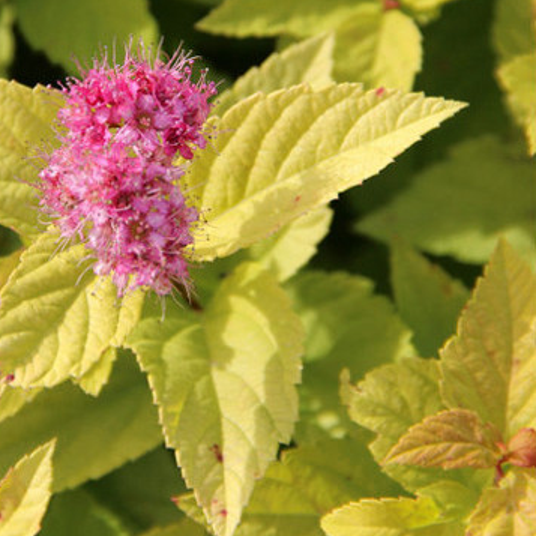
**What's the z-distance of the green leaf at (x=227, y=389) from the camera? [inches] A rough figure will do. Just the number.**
7

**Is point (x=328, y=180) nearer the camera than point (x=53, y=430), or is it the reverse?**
point (x=328, y=180)

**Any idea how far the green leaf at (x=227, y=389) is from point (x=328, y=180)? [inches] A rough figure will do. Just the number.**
1

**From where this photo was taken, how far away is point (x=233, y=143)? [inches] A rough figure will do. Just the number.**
7

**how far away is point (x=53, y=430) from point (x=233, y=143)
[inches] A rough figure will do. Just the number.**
2

